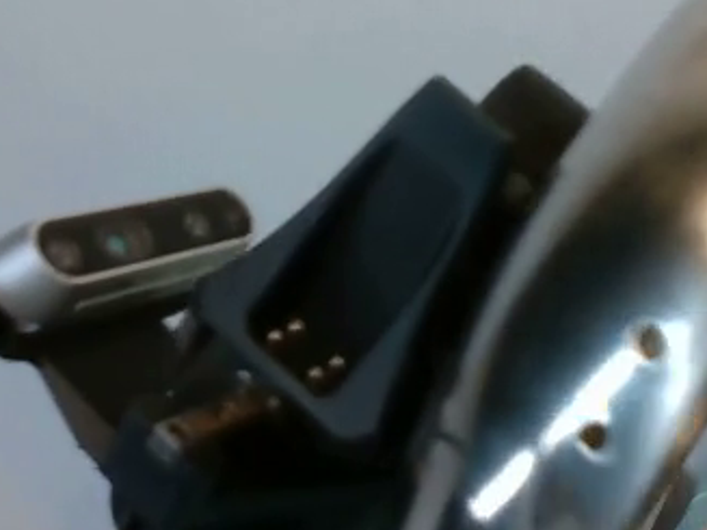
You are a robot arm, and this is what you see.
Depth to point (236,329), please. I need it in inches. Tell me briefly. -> Relative to the camera, point (236,329) sits at a depth of 11.3 in.
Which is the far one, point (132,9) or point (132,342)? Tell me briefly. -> Comparing how far point (132,9) and point (132,342) are from the camera, the farther is point (132,9).
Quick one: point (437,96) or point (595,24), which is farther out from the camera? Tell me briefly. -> Between point (595,24) and point (437,96), the greater distance from the camera belongs to point (595,24).
